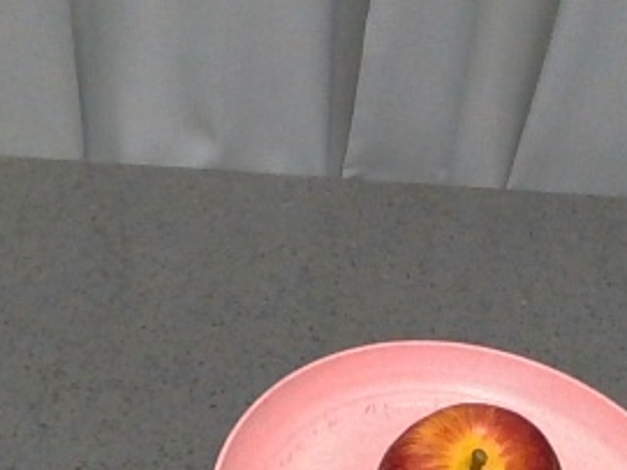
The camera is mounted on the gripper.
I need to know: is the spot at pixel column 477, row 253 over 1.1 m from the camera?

nope

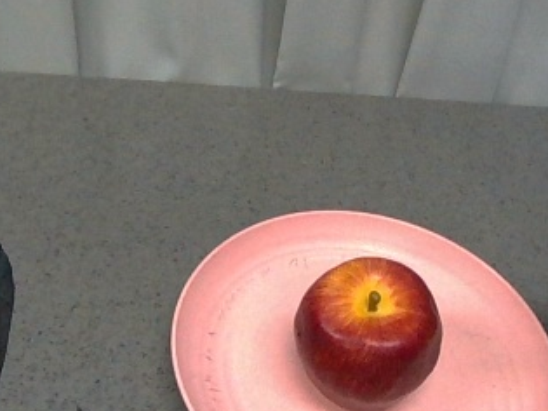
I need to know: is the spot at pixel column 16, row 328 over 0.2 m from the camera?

yep

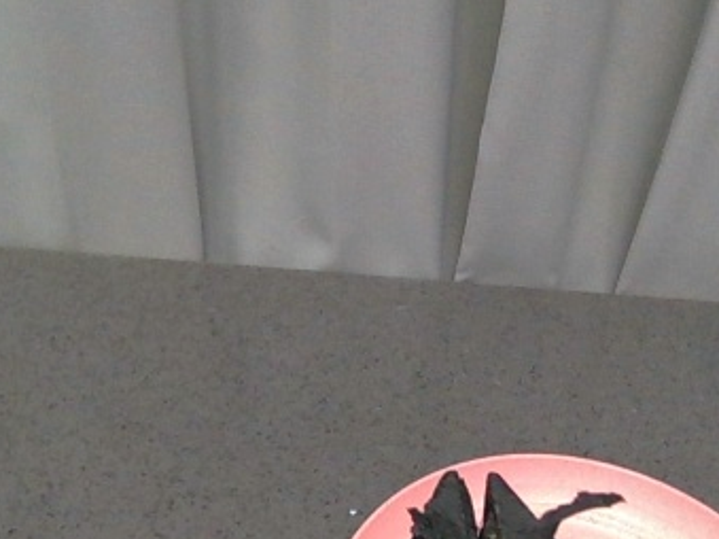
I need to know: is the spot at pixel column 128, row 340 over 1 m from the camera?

nope

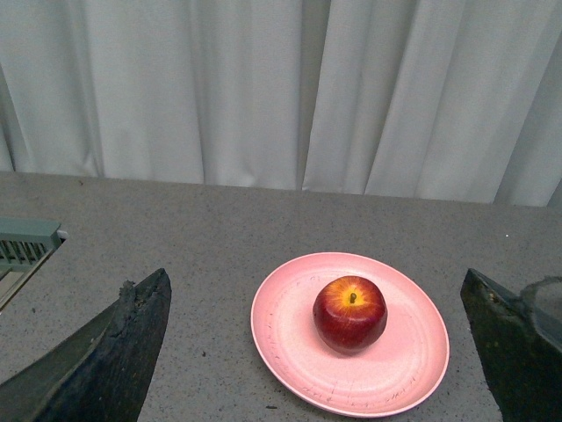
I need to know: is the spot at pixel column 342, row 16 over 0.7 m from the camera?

nope

